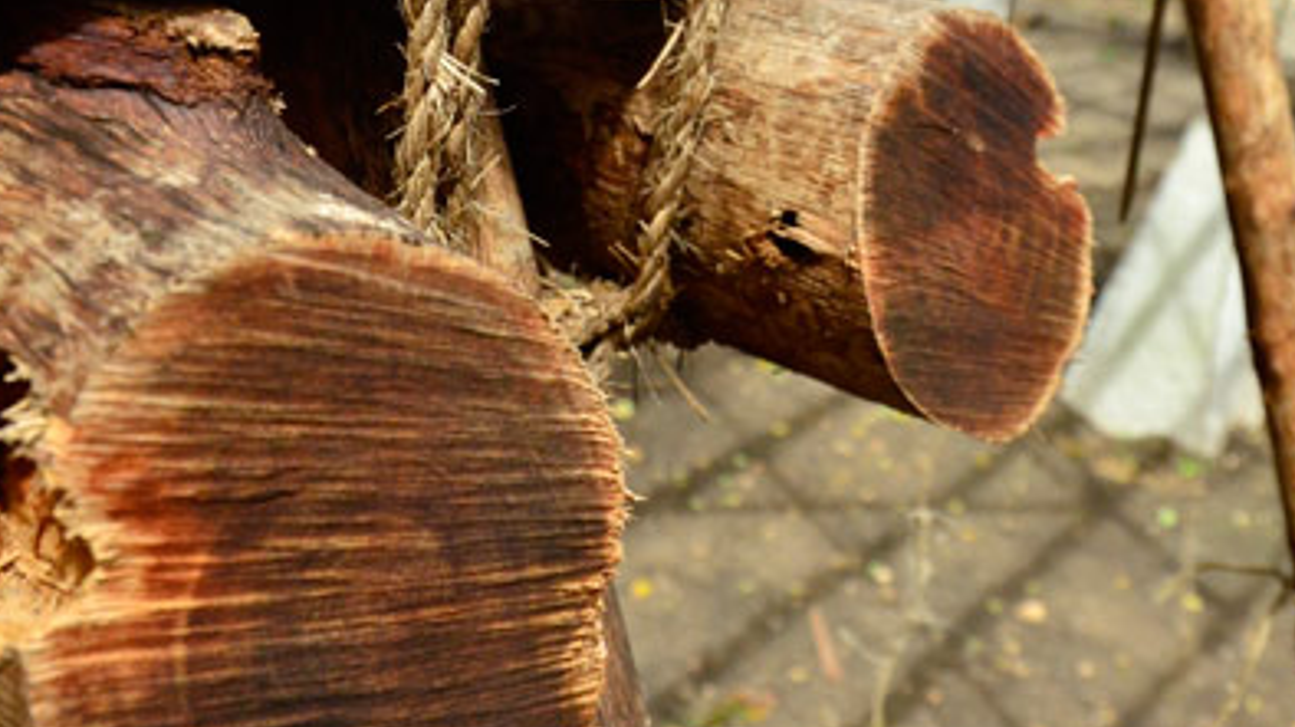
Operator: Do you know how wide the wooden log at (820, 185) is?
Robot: Roughly 13.1cm.
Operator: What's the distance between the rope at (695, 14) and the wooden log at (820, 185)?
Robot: Roughly 7.1cm.
